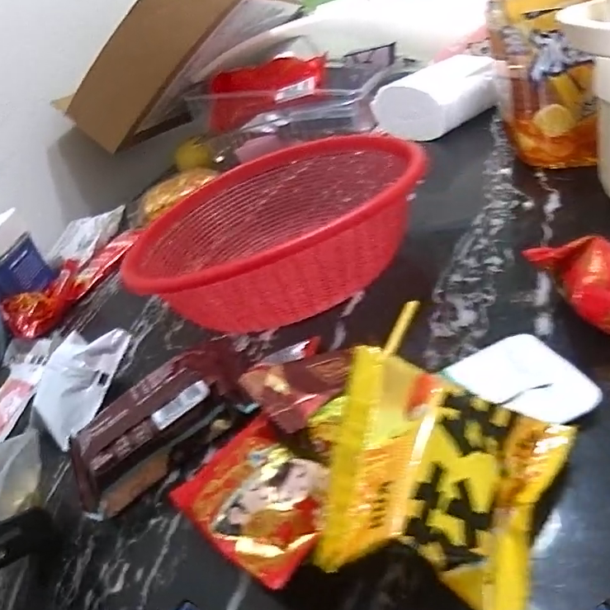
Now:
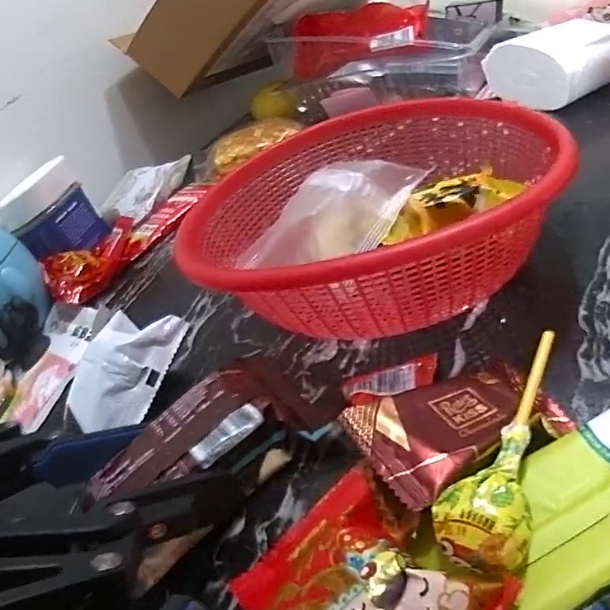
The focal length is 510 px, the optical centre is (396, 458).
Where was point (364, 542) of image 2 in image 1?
[263, 444]
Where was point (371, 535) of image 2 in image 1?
[268, 441]
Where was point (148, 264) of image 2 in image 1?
[92, 301]
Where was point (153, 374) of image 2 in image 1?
[104, 376]
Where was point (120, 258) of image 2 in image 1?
[67, 298]
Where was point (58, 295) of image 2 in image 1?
[15, 330]
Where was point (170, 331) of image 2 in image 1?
[116, 341]
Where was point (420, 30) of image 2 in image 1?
[319, 80]
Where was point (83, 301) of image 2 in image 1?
[38, 334]
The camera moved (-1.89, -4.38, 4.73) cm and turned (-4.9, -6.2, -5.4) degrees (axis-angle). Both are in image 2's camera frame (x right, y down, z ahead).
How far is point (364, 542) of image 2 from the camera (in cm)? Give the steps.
Same point in image 1: (263, 444)
Lens distortion: small
With the camera's turn undone = (263, 444) rotated by (4.9, 6.2, 5.4) degrees = (324, 391)
Shift in y = 391 - 542 = -151 px
Pixels from centre = 391 - 458 = -67 px
Depth = (focal length * move down - pixels from centre * move ahead) / shift = (510 * (-4.38) - (-67) * 4.73) / (-151) = (-2233.8 - (-316.91)) / (-151) = -1916.89 / (-151) = 12.7 cm
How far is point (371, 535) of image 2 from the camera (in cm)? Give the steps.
Same point in image 1: (268, 441)
Lens distortion: small
With the camera's turn undone = (268, 441) rotated by (4.9, 6.2, 5.4) degrees = (329, 389)
Shift in y = 389 - 535 = -146 px
Pixels from centre = 389 - 458 = -69 px
Depth = (focal length * move down - pixels from centre * move ahead) / shift = (510 * (-4.38) - (-69) * 4.73) / (-146) = (-2233.8 - (-326.37)) / (-146) = -1907.43 / (-146) = 13.1 cm
